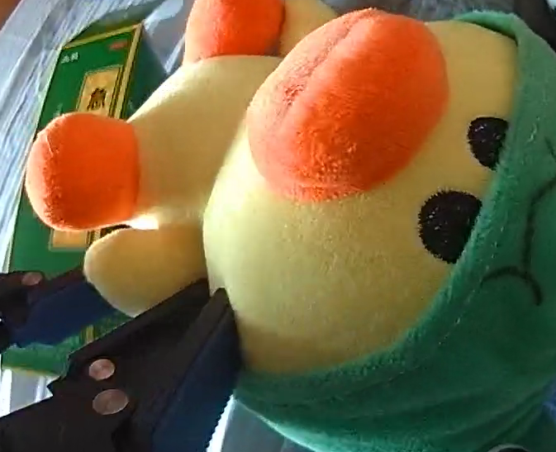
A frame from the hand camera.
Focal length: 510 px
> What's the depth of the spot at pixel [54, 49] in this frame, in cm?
36.0 cm
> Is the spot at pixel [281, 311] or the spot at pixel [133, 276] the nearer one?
the spot at pixel [281, 311]
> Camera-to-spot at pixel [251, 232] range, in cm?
9.6 cm
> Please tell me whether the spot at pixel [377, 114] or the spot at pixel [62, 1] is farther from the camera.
the spot at pixel [62, 1]
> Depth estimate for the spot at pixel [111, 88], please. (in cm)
20.5 cm
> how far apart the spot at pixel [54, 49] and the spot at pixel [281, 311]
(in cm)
35.6 cm
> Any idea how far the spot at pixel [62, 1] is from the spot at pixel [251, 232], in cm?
38.5 cm
